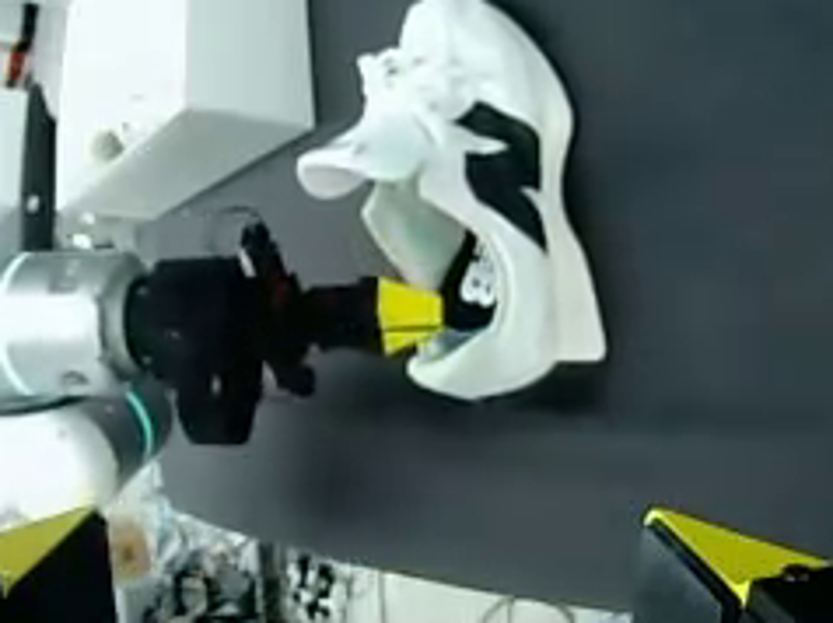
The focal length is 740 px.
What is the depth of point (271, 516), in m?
0.73
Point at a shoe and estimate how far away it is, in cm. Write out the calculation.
Pixel: (463, 134)
Opposite edges: (386, 53), (561, 360)
Size in the image = √((561 - 386)² + (360 - 53)²) = 353 px
True size ≈ 23.0 cm
Depth = focal length · true size / size in the image = 740 · 23.0 / 353 = 48.2 cm
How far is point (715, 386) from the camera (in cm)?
38.9
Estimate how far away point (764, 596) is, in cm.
7.0
